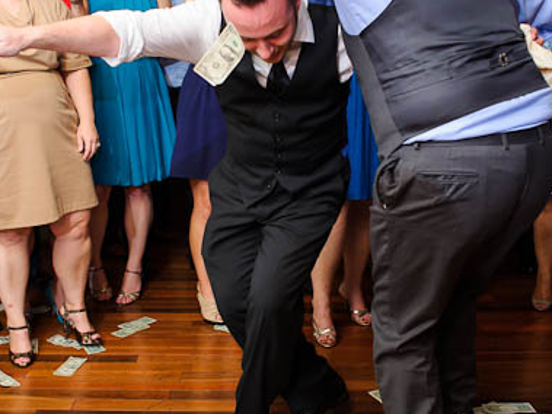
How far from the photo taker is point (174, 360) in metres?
3.16

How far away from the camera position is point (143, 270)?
4.20 metres

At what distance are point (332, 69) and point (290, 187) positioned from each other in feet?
1.15

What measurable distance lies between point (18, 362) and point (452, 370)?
1637 mm

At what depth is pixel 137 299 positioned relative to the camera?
12.8ft

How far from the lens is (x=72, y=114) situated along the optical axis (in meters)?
3.07

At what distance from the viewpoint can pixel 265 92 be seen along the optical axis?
218 cm

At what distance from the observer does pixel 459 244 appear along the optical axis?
1.89 meters

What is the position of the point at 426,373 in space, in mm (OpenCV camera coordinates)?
(383, 426, 2064)

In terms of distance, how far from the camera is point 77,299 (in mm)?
3319

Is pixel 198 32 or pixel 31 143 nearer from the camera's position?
pixel 198 32

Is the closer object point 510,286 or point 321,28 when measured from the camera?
point 321,28

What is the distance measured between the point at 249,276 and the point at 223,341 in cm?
111

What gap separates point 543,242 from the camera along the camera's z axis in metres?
3.75

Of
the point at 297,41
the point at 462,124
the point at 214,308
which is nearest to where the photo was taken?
the point at 462,124

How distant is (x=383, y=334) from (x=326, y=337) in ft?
4.09

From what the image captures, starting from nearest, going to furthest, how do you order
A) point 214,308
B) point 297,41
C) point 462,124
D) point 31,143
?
point 462,124
point 297,41
point 31,143
point 214,308

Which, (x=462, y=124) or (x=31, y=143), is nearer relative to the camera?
(x=462, y=124)

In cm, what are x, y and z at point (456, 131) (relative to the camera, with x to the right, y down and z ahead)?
(41, -17, 183)

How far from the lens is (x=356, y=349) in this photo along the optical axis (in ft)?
10.7

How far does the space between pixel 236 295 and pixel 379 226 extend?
0.56 meters

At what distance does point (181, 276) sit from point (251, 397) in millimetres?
2042

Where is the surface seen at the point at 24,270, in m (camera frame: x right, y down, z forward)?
(-0.97, 0.24, 3.10)
